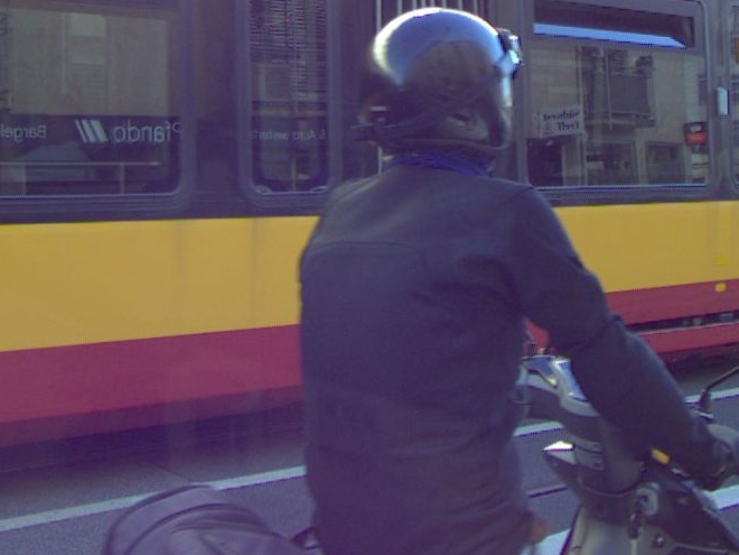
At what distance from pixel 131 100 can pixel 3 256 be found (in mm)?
1056

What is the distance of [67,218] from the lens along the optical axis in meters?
4.62

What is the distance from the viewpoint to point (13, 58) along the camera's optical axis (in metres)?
4.56

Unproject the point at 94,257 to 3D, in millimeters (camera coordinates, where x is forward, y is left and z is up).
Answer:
(4710, 1200, 81)

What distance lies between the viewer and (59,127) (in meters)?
7.00

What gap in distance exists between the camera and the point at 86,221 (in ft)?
15.4

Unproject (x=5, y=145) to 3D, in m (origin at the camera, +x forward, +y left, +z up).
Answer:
(4.90, 1.68, 0.57)

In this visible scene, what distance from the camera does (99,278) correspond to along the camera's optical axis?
4768 millimetres

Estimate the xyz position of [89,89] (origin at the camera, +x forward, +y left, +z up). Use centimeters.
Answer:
(711, 188, 119)

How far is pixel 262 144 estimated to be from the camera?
66.6 inches

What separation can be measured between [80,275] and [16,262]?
0.96 feet

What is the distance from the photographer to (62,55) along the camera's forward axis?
22.5 ft

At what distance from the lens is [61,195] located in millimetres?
4592

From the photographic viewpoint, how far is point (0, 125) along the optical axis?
4.70 metres
